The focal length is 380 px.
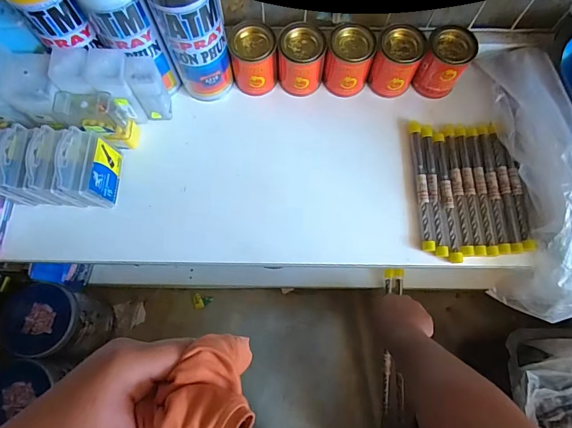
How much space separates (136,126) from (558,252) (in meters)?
0.489

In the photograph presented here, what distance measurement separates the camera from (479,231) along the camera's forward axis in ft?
1.408

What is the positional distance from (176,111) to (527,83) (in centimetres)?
42.6

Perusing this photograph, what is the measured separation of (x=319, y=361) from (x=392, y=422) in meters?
0.161

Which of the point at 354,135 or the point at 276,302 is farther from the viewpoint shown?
the point at 276,302

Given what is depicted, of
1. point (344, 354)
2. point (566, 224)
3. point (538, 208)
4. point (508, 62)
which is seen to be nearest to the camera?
point (566, 224)

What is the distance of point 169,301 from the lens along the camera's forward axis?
2.512ft

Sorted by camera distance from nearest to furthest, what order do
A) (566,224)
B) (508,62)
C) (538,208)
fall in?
(566,224)
(538,208)
(508,62)

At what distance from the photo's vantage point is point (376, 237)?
45.7 centimetres

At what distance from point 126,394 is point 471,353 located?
0.735 m

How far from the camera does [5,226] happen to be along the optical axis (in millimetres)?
436

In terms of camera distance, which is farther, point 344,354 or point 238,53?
point 344,354

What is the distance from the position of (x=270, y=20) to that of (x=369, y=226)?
292 mm

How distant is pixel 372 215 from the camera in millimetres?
465

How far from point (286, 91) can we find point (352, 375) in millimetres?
534

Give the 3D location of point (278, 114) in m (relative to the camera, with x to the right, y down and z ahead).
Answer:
(-0.009, -0.132, 0.499)

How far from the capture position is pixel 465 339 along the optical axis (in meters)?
0.756

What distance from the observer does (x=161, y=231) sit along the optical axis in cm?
48.6

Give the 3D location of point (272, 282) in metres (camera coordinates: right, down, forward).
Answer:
(-0.027, 0.138, 0.754)

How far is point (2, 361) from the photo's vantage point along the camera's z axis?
0.569 metres

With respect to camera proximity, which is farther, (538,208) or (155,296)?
(155,296)

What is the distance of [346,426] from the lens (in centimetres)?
68.8

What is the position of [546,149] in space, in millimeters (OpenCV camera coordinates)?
(287, -71, 415)
